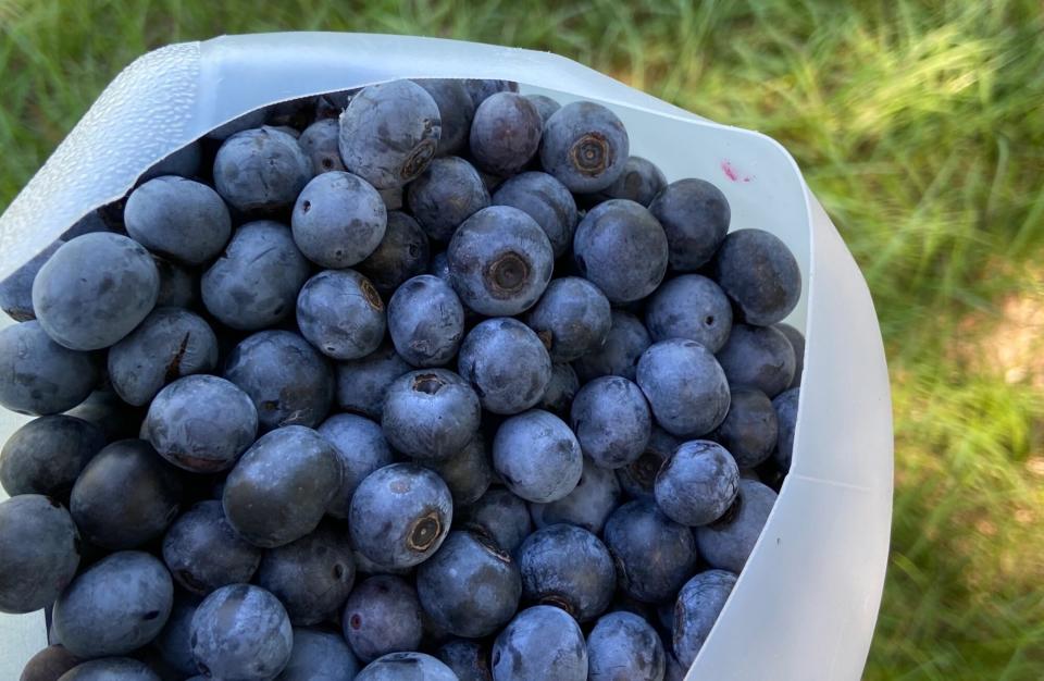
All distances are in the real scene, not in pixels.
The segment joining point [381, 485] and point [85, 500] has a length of 0.04 metres.
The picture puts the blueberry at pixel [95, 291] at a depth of 0.18 metres.
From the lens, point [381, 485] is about 0.18 metres away.
